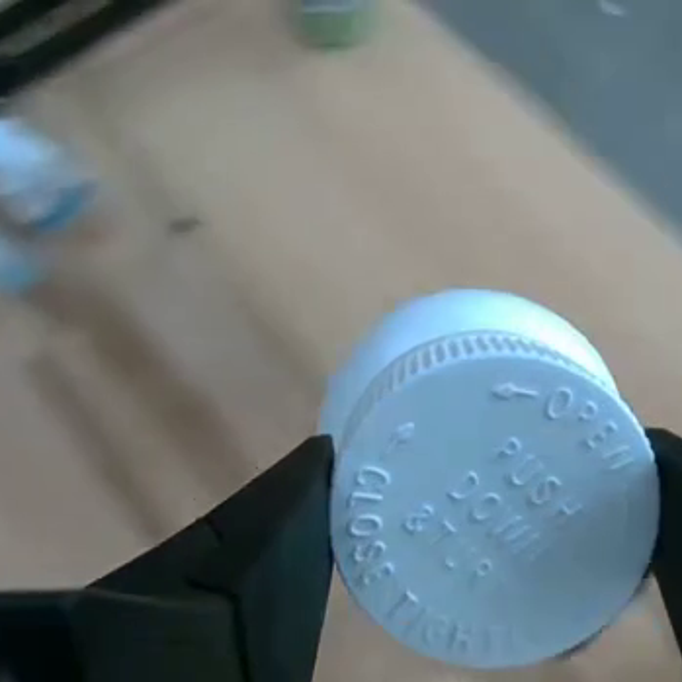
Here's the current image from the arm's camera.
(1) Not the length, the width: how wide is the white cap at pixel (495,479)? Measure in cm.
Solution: Maybe 4.6 centimeters.
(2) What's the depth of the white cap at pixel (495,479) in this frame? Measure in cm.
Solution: About 9.2 centimeters.
